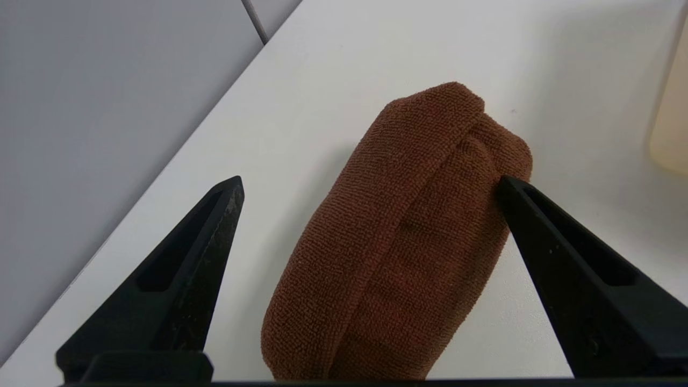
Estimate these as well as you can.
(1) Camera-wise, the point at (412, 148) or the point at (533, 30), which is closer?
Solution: The point at (412, 148).
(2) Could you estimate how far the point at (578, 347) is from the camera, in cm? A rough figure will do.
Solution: Roughly 8 centimetres.
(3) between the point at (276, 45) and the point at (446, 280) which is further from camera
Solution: The point at (276, 45).
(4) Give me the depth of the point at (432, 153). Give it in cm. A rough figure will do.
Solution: Roughly 11 centimetres.
